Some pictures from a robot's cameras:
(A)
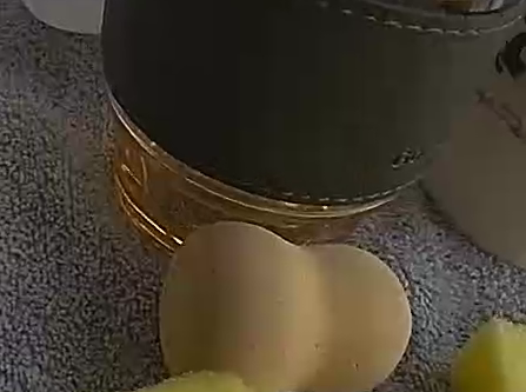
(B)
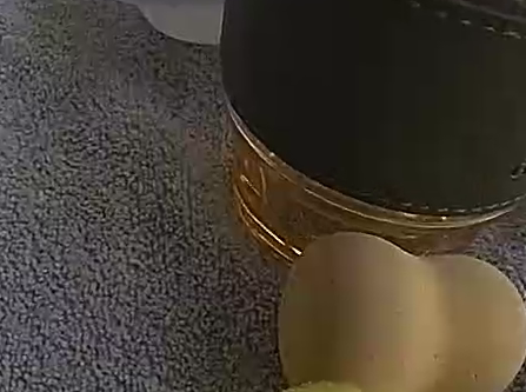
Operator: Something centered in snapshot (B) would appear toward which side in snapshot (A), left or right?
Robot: Left
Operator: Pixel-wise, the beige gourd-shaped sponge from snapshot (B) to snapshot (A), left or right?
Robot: Left
